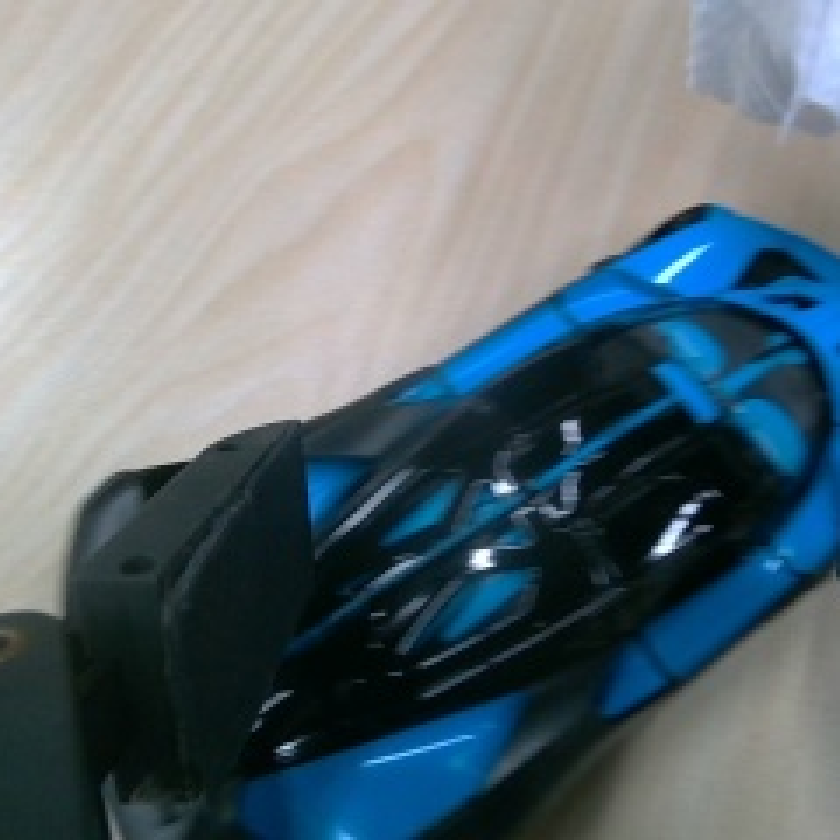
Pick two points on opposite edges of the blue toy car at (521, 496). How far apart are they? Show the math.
Physical span ≈ 6.1 cm
Endpoints: (422, 371), (675, 689)
Span in the image = √((675 - 422)² + (689 - 371)²) = 406 px
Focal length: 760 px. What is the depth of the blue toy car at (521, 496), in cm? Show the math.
Distance from the camera = focal length · physical span / span in the image = 760 · 6.1 / 406 = 11.4 cm
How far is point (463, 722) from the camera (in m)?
0.096
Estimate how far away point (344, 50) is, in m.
0.197
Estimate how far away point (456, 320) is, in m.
0.158
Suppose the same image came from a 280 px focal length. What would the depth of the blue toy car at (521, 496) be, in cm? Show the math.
Distance from the camera = focal length · physical span / span in the image = 280 · 6.1 / 406 = 4.2 cm
